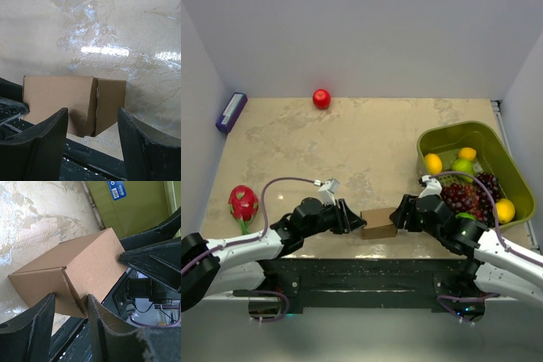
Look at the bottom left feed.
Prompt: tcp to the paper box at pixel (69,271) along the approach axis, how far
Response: Approximately 0.3 in.

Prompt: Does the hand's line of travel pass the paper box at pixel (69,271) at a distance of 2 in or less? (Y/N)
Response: Y.

